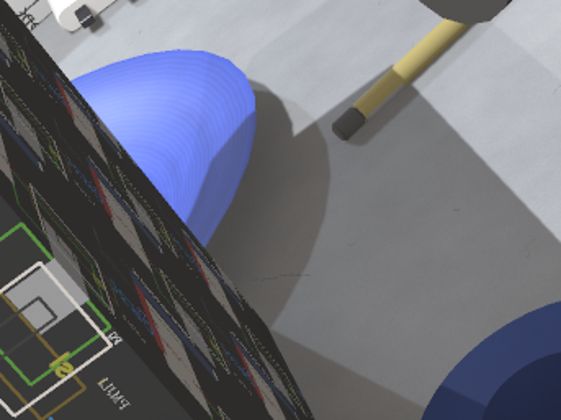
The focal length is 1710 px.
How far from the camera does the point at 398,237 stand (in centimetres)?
49.9

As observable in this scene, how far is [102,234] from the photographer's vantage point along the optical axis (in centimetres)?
33.0

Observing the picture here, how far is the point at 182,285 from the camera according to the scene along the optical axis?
389 millimetres

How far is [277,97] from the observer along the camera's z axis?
0.611 meters

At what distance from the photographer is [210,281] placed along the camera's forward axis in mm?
444

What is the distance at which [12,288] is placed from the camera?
0.882 feet
